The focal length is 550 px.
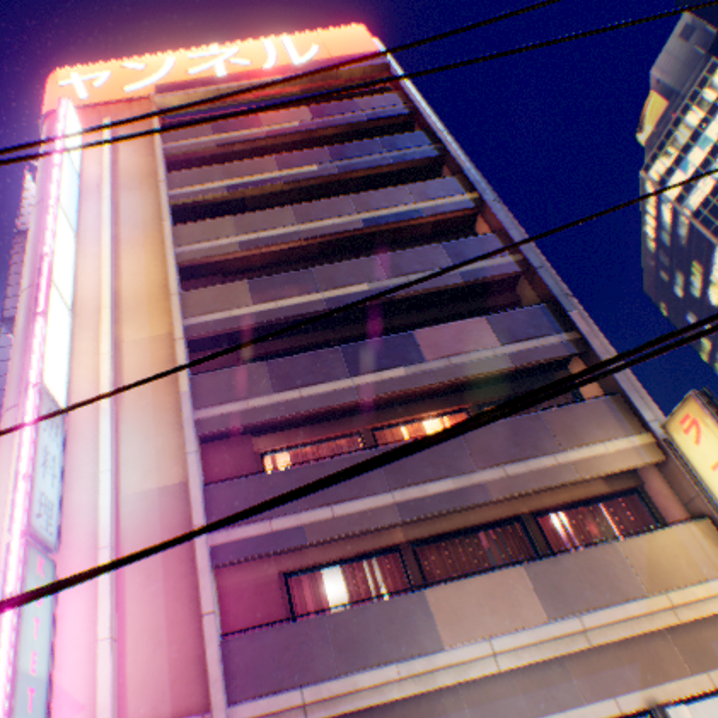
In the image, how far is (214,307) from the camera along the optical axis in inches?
596

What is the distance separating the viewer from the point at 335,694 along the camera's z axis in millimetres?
9574

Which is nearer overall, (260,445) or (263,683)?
(263,683)

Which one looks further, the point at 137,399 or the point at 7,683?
the point at 137,399

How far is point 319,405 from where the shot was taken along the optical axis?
13261 millimetres

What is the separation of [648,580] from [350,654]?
5.86m

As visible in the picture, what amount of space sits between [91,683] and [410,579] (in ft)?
22.0

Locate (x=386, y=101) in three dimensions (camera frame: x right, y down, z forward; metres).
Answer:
(1.01, -10.55, 22.44)

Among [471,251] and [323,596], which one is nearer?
[323,596]

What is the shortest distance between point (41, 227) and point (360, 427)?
12.4 metres

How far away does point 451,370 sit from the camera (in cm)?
1405

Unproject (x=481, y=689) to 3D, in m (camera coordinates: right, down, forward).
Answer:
(2.11, 5.82, 9.98)

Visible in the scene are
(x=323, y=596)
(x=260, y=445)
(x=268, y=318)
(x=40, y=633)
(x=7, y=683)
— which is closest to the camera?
(x=7, y=683)

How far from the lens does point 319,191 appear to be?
798 inches

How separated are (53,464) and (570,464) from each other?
11298 mm

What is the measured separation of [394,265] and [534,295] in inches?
163

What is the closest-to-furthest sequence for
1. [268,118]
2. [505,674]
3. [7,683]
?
[7,683], [505,674], [268,118]

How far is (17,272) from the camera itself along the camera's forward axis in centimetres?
1856

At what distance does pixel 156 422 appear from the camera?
510 inches

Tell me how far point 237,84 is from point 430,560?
65.5ft

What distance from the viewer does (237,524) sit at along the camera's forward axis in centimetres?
1132

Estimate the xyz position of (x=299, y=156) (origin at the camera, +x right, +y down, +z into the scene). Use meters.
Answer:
(-2.27, -7.52, 19.93)

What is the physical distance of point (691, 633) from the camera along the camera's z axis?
10795 mm
